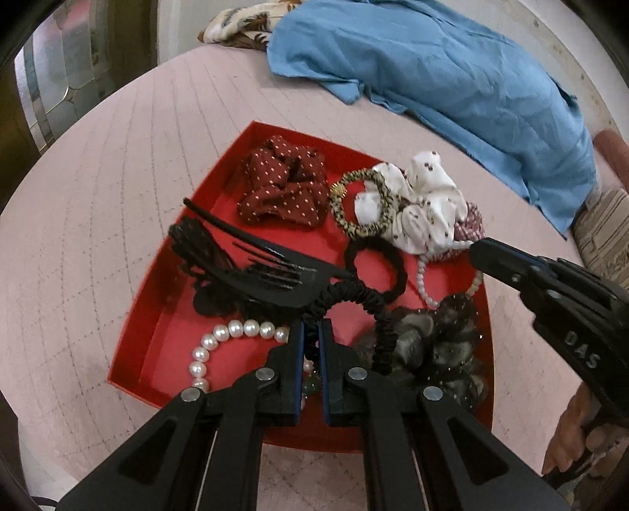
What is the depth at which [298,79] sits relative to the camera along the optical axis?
0.358 meters

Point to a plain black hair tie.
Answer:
(374, 267)

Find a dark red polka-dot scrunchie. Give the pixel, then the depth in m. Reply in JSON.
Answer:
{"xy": [286, 188], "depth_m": 0.170}

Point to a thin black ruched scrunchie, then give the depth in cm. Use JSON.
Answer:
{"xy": [354, 296], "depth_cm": 12.0}

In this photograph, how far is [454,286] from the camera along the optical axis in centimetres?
19.7

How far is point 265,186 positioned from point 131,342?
0.430 ft

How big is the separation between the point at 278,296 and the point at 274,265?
23 millimetres

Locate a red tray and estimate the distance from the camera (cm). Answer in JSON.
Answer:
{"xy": [165, 326], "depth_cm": 12.3}

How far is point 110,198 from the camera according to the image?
0.160 m

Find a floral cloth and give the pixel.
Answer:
(240,23)

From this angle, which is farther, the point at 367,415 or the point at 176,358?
the point at 176,358

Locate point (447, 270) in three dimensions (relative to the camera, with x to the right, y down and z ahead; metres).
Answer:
(0.131, 0.006, 0.207)

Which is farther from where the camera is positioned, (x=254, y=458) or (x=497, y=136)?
(x=497, y=136)

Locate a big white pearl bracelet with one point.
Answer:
(220, 337)

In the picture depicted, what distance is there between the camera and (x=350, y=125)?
30.7 centimetres

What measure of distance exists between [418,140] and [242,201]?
343 mm

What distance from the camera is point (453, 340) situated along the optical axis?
4.48 inches

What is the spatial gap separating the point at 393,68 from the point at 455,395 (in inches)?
20.27

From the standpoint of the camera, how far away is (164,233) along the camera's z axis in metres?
0.157

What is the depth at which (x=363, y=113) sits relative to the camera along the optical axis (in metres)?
0.345

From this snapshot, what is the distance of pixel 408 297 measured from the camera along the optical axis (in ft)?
0.594

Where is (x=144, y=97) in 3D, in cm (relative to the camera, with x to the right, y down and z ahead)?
(-28.3, -28.1, 25.8)

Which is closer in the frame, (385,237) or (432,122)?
(385,237)
